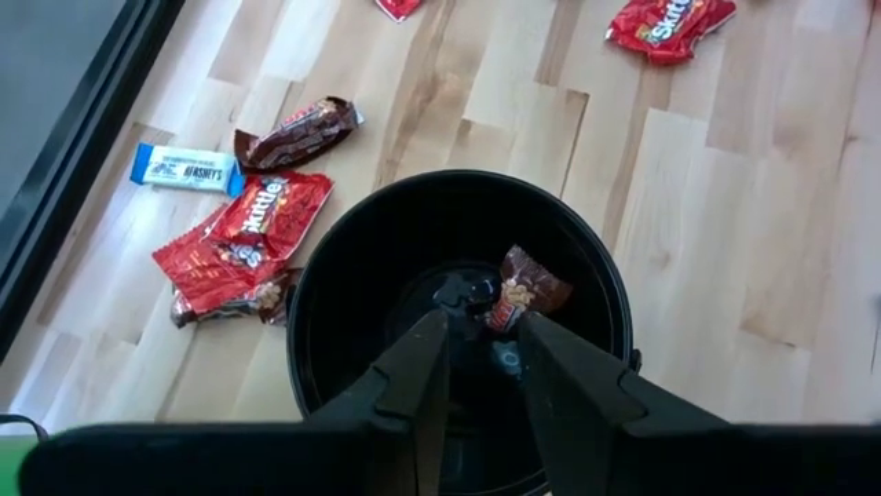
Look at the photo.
**Question:** If a scanner read this picture from top to bottom, which of the dark brown candy @ (523,291) or the blue-and-white bar @ (186,170) would get scanned first? Format: JSON
**Answer:** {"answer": "the blue-and-white bar"}

**Question:** In the camera's image, would moving the brown bar @ (296,132) straight to the right head it toward the dark brown candy @ (523,291)? Format: JSON
**Answer:** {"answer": "yes"}

**Question:** Would pushing the brown bar @ (296,132) toward the dark brown candy @ (523,291) send it rightward in this image? Format: JSON
**Answer:** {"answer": "yes"}

